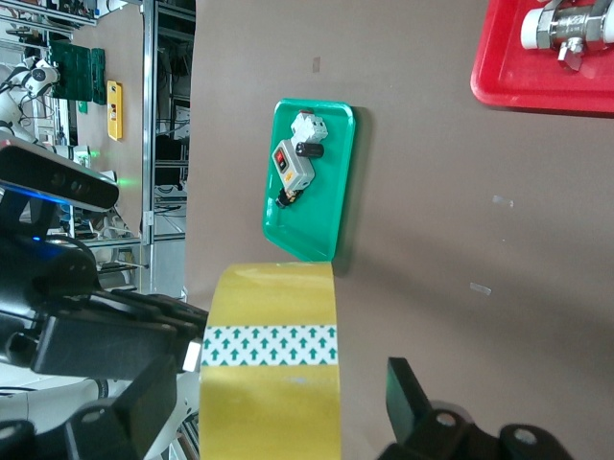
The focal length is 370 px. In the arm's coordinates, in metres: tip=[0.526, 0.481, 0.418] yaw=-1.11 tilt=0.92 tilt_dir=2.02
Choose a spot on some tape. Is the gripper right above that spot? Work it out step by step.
Tape: at (272, 383)
Where the gripper would land: (588, 257)
Gap right in the image ~ 0.025 m, ignoring height (the point only appears left of the landing spot because of the viewpoint)
Gap up in the image ~ 0.011 m, ignoring height (the point only appears below the landing spot because of the viewpoint)
Image right, in the arm's axes = (cos(yaw), sin(yaw)) = (cos(-1.11), sin(-1.11)) = (0.445, -0.896)
Image up, in the arm's axes = (-sin(yaw), cos(yaw)) = (0.896, 0.445)
Move = gap right * image right + gap up * image up = 0.025 * (0.445, -0.896) + 0.011 * (0.896, 0.445) = (0.021, -0.018) m
Goal = tip + move = (0.526, 0.481) + (0.021, -0.018) = (0.547, 0.463) m
Length of the move = sqrt(0.021**2 + (-0.018)**2) = 0.028 m
Lined up (within 0.02 m)? 0.028 >= 0.02, so no
